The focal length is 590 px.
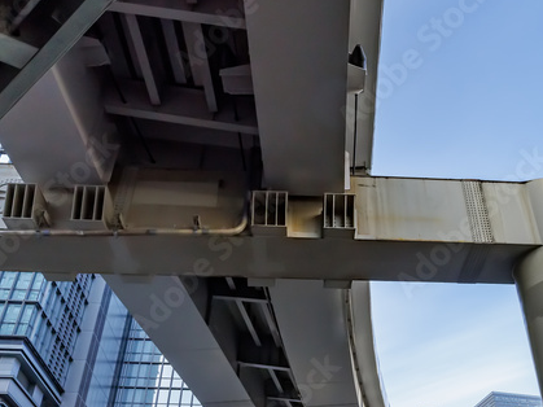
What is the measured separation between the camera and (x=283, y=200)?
24.7ft

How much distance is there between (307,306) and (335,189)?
11.7 feet

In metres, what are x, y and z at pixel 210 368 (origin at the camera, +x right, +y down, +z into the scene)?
(-1.37, 3.88, 13.49)

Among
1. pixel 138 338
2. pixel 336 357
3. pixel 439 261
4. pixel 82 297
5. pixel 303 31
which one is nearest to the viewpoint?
pixel 303 31

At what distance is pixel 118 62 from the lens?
7768mm

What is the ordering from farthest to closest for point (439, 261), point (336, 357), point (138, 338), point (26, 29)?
1. point (138, 338)
2. point (336, 357)
3. point (439, 261)
4. point (26, 29)

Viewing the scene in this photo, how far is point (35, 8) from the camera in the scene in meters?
3.34

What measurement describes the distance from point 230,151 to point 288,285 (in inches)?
107

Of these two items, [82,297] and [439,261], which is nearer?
[439,261]

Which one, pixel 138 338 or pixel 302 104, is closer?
pixel 302 104

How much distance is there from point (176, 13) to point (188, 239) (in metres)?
2.89

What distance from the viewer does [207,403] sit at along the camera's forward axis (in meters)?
15.4

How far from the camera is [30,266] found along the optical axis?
8.60 meters

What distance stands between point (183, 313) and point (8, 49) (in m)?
8.44

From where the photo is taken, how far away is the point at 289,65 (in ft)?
19.1

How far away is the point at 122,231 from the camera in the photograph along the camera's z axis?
7.86 meters

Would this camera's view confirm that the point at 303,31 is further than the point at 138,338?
No

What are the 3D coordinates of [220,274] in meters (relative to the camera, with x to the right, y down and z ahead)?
(-0.69, 1.03, 8.36)

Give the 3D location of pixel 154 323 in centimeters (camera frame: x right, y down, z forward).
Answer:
(-222, 236, 1144)

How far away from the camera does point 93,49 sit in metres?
6.94

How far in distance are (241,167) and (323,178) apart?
1.61 meters

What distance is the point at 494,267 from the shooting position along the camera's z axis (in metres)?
8.13

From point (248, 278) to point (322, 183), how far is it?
192cm
